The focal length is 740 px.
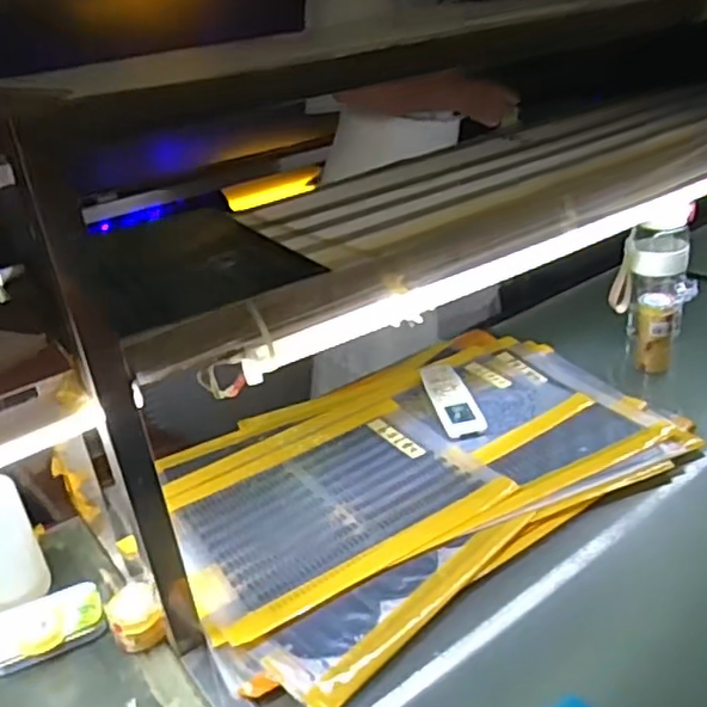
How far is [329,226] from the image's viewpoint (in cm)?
85.1

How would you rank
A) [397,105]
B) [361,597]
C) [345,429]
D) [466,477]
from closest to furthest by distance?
[361,597] → [466,477] → [345,429] → [397,105]

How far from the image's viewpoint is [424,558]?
2.580 ft

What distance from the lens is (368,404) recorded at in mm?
1057

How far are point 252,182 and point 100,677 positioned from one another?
173.0cm

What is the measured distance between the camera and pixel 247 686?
67.8 cm

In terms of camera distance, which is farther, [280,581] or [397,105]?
[397,105]

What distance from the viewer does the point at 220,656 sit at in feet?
2.318

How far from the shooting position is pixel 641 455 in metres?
0.904

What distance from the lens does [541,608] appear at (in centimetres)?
96.4

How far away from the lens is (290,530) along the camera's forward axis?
848mm

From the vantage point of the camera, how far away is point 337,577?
770 mm

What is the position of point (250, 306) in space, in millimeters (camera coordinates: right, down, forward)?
(-89, -41, 638)

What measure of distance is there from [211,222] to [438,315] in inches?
34.73

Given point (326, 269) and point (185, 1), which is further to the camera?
point (185, 1)

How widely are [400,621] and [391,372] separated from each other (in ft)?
1.526

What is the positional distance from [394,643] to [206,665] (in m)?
0.181

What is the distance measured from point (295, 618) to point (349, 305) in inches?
12.24

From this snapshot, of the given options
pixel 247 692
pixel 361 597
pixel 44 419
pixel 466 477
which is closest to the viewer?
pixel 44 419

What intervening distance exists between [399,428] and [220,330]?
42.8 cm

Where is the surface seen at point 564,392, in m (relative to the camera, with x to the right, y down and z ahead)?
(0.296, 0.055, 1.044)

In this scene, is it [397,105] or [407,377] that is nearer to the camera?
[407,377]

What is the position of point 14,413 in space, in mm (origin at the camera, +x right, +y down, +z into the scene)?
(-265, 47, 581)
